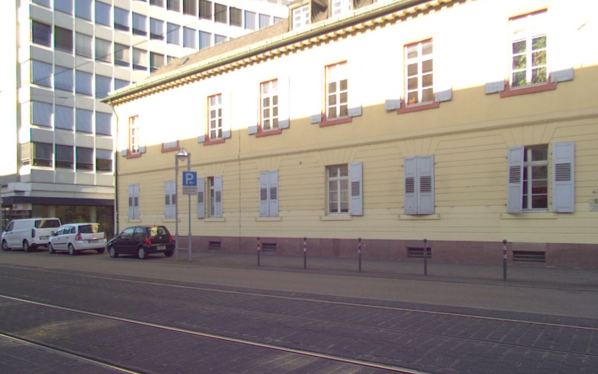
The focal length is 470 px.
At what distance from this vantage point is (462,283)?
456 inches

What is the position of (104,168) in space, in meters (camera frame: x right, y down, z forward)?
(-17.47, -1.62, 41.25)

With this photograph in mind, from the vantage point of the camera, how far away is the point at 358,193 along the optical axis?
18210 mm

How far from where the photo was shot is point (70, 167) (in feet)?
142

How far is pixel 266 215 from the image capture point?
2099 centimetres

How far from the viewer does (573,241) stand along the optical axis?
14003mm

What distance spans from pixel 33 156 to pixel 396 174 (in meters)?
31.4

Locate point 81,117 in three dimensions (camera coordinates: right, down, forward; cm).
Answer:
(-1889, -583, 4002)

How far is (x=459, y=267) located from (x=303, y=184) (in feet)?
24.4

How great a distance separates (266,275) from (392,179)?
633 cm

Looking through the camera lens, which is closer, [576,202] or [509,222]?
[576,202]

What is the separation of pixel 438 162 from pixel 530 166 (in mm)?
2855

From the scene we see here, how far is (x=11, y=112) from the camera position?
37899mm

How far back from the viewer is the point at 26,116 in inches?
1470

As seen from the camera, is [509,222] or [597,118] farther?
[509,222]

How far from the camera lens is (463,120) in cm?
1606

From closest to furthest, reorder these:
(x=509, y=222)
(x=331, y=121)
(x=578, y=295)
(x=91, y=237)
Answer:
(x=578, y=295) < (x=509, y=222) < (x=331, y=121) < (x=91, y=237)

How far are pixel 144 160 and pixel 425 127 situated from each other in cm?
1661

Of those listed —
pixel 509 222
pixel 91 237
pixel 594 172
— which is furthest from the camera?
pixel 91 237

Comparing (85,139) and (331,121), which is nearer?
(331,121)

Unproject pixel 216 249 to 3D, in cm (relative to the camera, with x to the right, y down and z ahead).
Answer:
(-413, 303, 2295)

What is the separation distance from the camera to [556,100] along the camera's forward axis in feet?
47.7

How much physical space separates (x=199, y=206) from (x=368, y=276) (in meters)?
12.7
